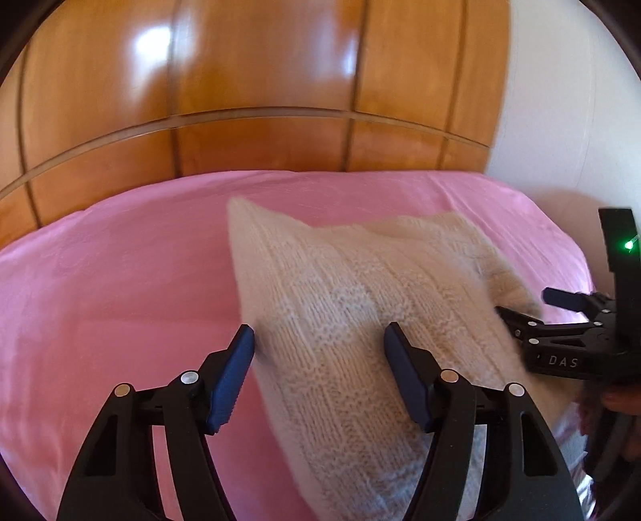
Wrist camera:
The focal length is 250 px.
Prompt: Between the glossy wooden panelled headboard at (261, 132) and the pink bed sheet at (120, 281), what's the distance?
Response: approx 389 millimeters

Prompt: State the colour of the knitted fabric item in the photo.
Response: Cream or off-white

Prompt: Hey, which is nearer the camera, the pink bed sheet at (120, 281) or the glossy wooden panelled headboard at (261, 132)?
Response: The pink bed sheet is closest.

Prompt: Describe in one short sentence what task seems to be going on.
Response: Someone seems to be using hand-held grippers to handle or fold a knitted item on a bed.

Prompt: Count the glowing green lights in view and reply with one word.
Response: One

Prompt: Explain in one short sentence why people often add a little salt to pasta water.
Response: Salt seasons the pasta as it cooks, giving it more flavour.

